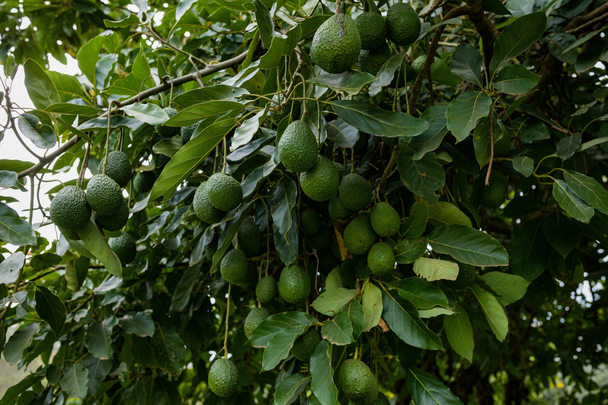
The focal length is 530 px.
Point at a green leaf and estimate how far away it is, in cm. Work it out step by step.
Location: (377, 119)
Edge pixels: (332, 107), (424, 131)
Span in the image = √((424 − 332)² + (131 − 107)²) = 95 px
Real span ≈ 16.0 cm
Distance = focal length × real span ÷ span in the image = 530 × 16.0 ÷ 95 = 89.3 cm
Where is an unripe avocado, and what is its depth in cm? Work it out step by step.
Location: (336, 44)
Edge pixels: (327, 72), (345, 14)
Span in the image = √((345 − 327)² + (72 − 14)²) = 61 px
Real span ≈ 9.3 cm
Distance = focal length × real span ÷ span in the image = 530 × 9.3 ÷ 61 = 80.8 cm
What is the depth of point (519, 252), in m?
1.255
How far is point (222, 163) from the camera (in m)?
1.081
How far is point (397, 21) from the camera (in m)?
0.925
